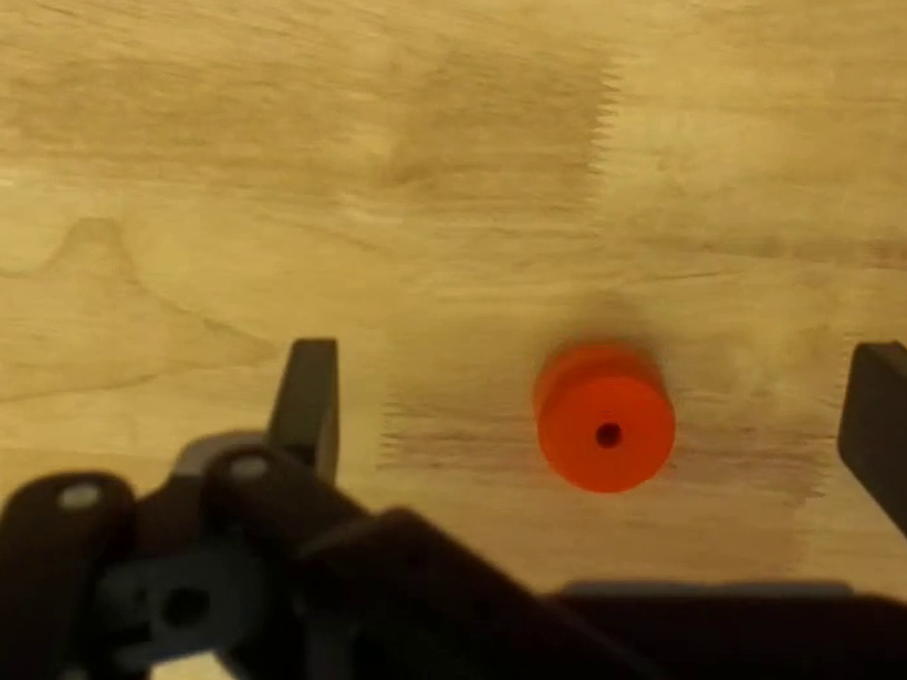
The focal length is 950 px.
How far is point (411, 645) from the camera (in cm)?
8.2
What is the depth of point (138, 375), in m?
0.271
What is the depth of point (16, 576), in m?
0.094
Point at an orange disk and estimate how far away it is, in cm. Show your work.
Location: (606, 423)
Endpoints: (594, 344), (615, 492)
Span in pixels = √((615 - 594)² + (492 - 344)²) = 149 px
Real span ≈ 4.1 cm
Distance from the camera = focal length · real span / span in pixels = 950 · 4.1 / 149 = 26.1 cm
